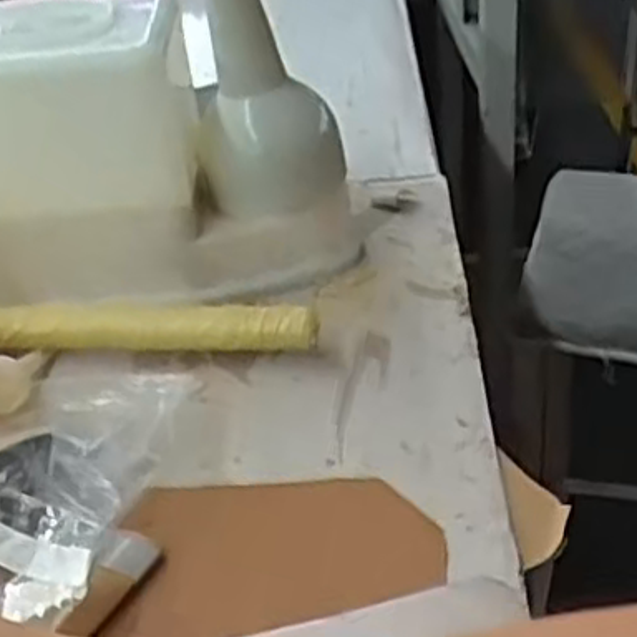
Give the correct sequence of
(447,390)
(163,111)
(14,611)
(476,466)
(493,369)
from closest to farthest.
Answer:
(14,611)
(476,466)
(447,390)
(163,111)
(493,369)

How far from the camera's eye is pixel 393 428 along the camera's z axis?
1.842 feet

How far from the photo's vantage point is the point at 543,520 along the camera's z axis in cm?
49.3

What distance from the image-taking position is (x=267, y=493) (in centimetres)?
53.2

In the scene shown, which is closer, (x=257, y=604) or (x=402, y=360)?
(x=257, y=604)

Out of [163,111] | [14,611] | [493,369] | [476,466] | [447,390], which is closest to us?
[14,611]

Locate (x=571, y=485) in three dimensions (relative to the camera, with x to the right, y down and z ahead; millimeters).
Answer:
(341, 224, 1414)

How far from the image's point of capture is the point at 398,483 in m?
0.532

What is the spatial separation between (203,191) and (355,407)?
7.78 inches

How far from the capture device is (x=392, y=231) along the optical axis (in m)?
0.755

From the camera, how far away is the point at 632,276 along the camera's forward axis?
0.995 metres

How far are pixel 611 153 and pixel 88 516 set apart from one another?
70.96 inches

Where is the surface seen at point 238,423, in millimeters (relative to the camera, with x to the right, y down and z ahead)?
(-43, 57, 584)

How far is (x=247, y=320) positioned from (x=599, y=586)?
3.344 ft

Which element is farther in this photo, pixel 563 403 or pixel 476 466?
pixel 563 403

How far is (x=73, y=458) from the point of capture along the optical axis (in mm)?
515

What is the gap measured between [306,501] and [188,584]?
72mm

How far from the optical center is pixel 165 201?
0.660 metres

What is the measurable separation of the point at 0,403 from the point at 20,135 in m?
0.153

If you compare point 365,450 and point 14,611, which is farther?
point 365,450

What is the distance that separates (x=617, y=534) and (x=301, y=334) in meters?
0.980

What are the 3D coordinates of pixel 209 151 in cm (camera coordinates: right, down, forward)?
(-6.6, -10.2, 67.7)

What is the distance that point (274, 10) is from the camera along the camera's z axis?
1695 mm
